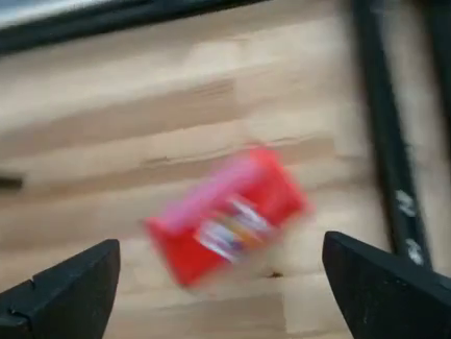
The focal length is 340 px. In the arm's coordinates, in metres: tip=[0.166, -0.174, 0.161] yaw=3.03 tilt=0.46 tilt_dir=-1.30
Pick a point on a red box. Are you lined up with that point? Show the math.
Red box: at (219, 224)
Where the gripper would land: (231, 234)
Gap right in the image ≈ -0.007 m
Gap up in the image ≈ 0.004 m
Image right, in the arm's axes = (cos(yaw), sin(yaw)) = (cos(3.03), sin(3.03)) = (-0.994, 0.111)
Image up, in the arm's axes = (-sin(yaw), cos(yaw)) = (-0.111, -0.994)
Move = gap right * image right + gap up * image up = -0.007 * (-0.994, 0.111) + 0.004 * (-0.111, -0.994) = (0.007, -0.005) m
Target = tip + move = (0.166, -0.174) + (0.007, -0.005) = (0.173, -0.179) m
Length of the move = sqrt(0.007^2 + (-0.005)^2) = 0.009 m
Lined up (within 0.02 m)? 0.009 < 0.02, so yes
